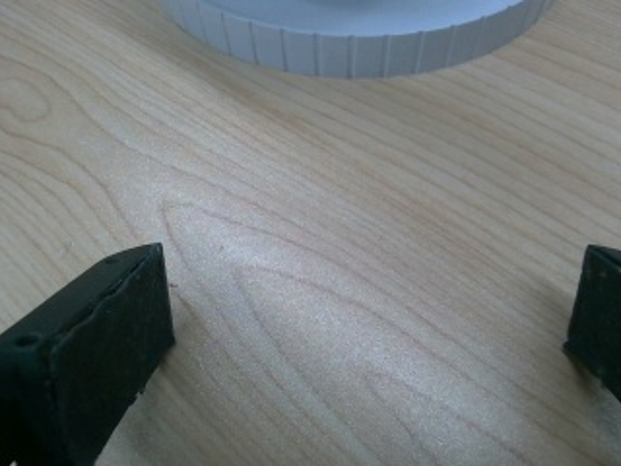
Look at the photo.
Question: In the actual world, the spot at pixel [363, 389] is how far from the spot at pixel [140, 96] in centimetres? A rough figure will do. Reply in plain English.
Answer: Measured point to point, the spot at pixel [363, 389] and the spot at pixel [140, 96] are 11 cm apart.

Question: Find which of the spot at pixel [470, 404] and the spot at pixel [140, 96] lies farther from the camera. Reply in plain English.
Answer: In terms of distance to the camera, between the spot at pixel [470, 404] and the spot at pixel [140, 96] the larger belongs to the spot at pixel [140, 96].

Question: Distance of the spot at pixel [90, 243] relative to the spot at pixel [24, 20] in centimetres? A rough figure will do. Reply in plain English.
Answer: Measured in 3D, the distance from the spot at pixel [24, 20] to the spot at pixel [90, 243] is 10 cm.

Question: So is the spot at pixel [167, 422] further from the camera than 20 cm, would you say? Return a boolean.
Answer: false

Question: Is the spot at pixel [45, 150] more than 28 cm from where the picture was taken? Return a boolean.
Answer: false

